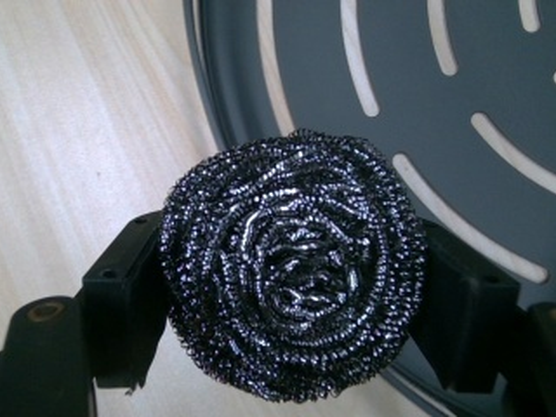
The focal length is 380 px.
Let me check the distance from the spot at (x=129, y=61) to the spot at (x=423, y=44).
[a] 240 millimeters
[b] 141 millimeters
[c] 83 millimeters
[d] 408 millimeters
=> [b] 141 millimeters
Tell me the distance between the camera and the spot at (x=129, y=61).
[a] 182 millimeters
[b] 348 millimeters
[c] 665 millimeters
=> [a] 182 millimeters
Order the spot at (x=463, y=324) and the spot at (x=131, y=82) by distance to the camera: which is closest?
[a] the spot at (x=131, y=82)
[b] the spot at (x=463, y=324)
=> [b] the spot at (x=463, y=324)
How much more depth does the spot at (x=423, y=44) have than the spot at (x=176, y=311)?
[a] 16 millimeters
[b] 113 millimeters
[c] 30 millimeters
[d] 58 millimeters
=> [b] 113 millimeters
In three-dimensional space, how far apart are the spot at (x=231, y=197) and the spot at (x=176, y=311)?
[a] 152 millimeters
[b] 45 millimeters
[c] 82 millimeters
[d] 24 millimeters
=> [d] 24 millimeters
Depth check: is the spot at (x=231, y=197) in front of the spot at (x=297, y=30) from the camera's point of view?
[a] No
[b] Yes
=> [b] Yes
